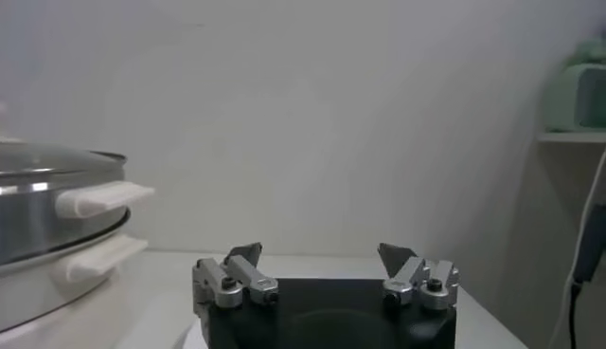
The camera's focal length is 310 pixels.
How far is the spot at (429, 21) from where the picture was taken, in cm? 61.8 cm
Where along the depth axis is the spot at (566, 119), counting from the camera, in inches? 24.2 in
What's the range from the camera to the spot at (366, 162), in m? 0.651 m
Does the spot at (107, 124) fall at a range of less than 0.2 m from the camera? No
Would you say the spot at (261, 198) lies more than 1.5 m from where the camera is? No
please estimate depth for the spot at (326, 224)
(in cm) 66.4 cm
